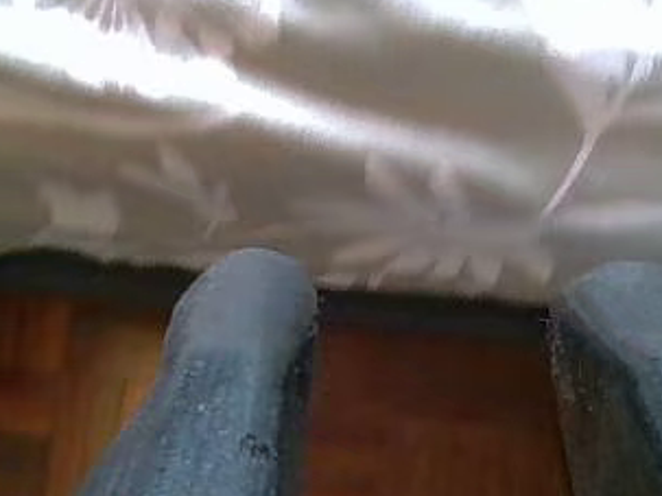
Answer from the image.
distance camera pixel (652, 363) Answer: Approx. 7.1 cm.
How far is pixel (623, 9) from me, looking through this camera? Answer: Approx. 20.5 cm.
What's the z-distance of pixel (245, 291) from the camera? Answer: Approx. 8.7 cm.
What distance separates pixel (123, 140) from the camera? Answer: Approx. 24.2 cm.
What is the depth value of pixel (291, 154)? Answer: Approx. 23.5 cm.
Let me know the depth of pixel (418, 241). Answer: Approx. 26.0 cm.
